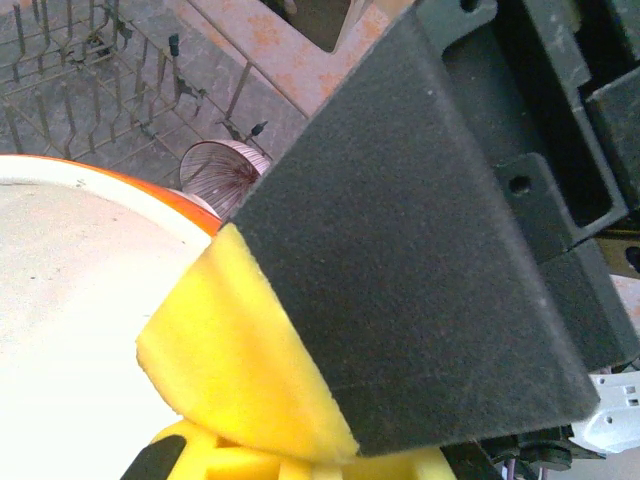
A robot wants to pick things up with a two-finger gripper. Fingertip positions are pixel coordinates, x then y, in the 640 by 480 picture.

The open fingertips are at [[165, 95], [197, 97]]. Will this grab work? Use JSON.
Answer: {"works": false, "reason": "off_balance"}

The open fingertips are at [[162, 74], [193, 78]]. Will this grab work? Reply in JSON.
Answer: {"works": true}

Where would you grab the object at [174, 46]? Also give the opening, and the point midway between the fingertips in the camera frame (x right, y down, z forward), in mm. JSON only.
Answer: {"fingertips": [[162, 68], [188, 72]], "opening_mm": 35, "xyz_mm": [-193, -235, 539]}

